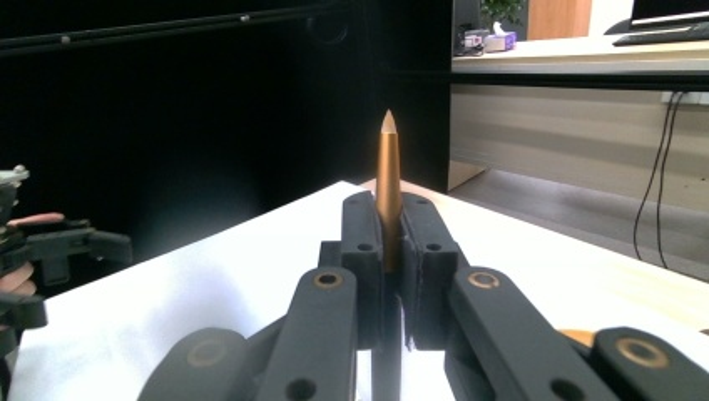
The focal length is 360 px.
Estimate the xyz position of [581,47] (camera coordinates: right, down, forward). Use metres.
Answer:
(0.857, -0.573, 1.358)

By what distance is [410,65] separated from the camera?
53.58 inches

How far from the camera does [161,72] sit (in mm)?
1102

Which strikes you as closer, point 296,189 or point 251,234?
point 251,234

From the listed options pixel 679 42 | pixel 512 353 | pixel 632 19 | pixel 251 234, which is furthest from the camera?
pixel 632 19

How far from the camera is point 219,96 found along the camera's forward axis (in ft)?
3.976

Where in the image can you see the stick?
(387,157)

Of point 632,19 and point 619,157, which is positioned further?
point 632,19

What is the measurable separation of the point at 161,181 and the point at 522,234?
3.587 ft

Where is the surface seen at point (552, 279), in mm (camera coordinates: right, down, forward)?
(208, 84, 378)

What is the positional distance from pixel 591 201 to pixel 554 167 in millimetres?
358

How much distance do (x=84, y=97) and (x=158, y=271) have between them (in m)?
0.801

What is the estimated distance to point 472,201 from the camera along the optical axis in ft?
6.430

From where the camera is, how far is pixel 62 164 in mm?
1013

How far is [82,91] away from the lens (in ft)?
3.289

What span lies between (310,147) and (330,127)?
12.2cm

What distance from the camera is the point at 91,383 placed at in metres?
0.340

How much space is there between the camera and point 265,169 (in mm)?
1368
